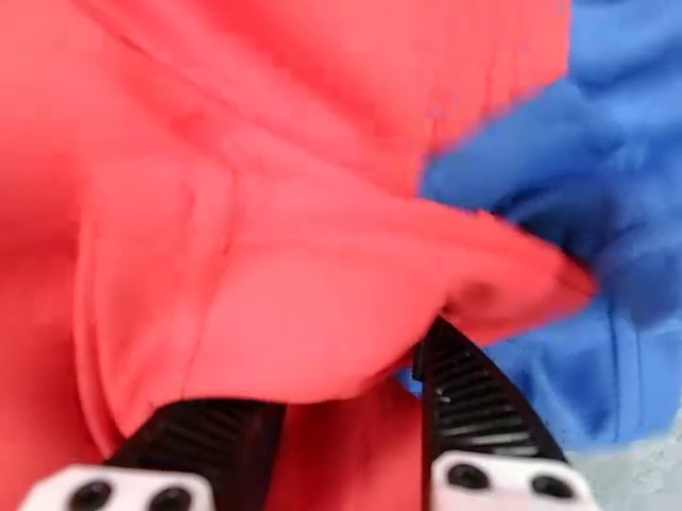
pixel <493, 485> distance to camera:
7.2 cm
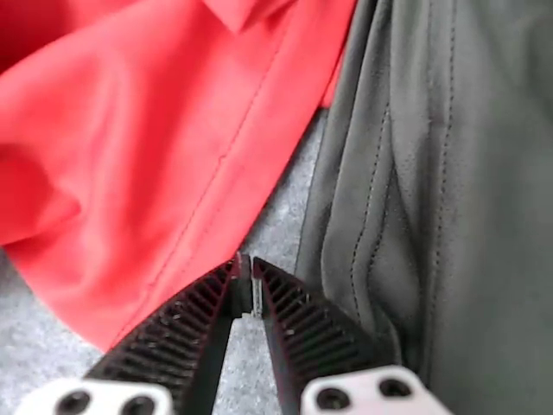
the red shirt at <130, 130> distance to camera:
10.2 cm
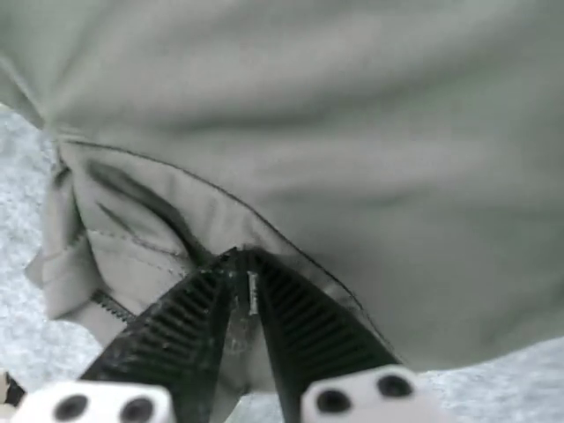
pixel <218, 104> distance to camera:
10.3 cm
